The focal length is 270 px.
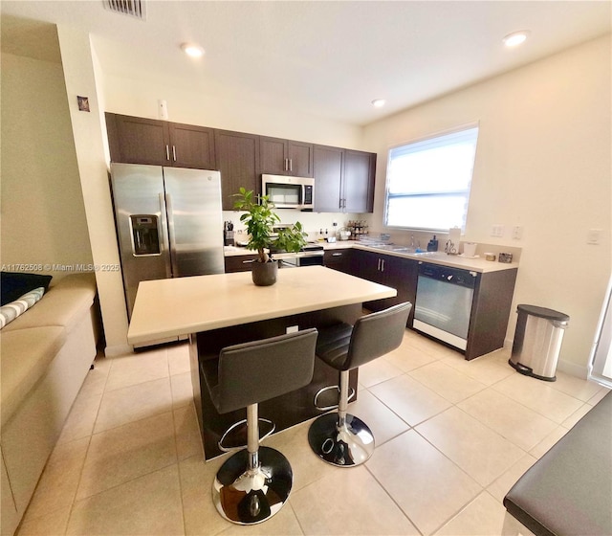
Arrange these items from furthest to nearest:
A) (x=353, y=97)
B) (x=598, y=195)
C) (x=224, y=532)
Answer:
(x=353, y=97), (x=598, y=195), (x=224, y=532)

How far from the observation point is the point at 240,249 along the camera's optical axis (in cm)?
325

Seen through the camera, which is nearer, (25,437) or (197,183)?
(25,437)

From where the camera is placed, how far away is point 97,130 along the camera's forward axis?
7.59 ft

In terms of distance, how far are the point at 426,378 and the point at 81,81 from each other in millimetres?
3760

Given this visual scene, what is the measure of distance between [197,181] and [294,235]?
5.59 feet

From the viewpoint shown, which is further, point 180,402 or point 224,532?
point 180,402

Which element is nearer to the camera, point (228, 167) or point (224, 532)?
point (224, 532)

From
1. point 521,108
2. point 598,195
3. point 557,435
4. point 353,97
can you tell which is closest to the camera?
point 557,435

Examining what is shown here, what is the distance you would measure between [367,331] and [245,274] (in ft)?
3.48

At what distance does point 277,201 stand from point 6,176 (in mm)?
2630

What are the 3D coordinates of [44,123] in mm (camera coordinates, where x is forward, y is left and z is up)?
(2568, 2456, 1351)

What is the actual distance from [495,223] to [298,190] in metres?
2.35

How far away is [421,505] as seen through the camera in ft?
4.36

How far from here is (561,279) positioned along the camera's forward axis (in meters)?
2.42

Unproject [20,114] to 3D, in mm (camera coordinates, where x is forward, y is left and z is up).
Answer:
(2492, 2601, 1398)

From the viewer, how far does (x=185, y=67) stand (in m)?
2.68

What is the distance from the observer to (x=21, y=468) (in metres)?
1.25

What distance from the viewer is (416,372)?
7.95 ft

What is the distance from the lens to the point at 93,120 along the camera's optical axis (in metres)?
2.29

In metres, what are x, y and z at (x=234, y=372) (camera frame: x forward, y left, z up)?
(1.00, 0.26, -0.38)

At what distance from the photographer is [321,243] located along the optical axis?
402cm

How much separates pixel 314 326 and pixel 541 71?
3.03 m
